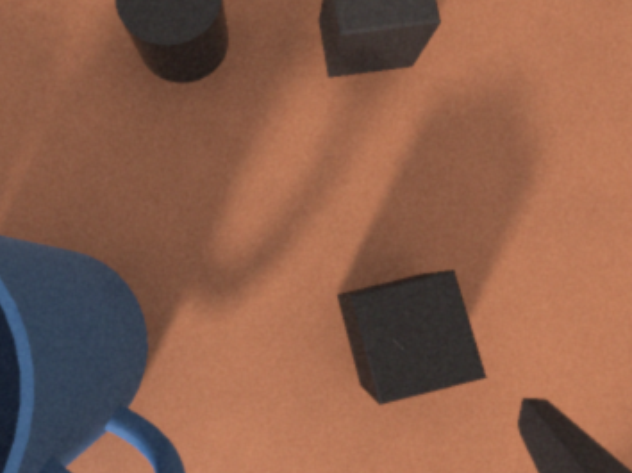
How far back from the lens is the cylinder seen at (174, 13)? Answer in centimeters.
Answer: 19.7 centimeters
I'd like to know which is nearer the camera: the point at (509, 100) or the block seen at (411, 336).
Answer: The block seen at (411, 336)
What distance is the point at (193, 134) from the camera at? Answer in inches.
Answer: 9.1 inches
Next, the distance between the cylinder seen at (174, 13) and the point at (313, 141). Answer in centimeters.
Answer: 8.3 centimeters
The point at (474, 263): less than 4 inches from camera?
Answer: No
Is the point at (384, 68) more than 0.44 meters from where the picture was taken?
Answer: No
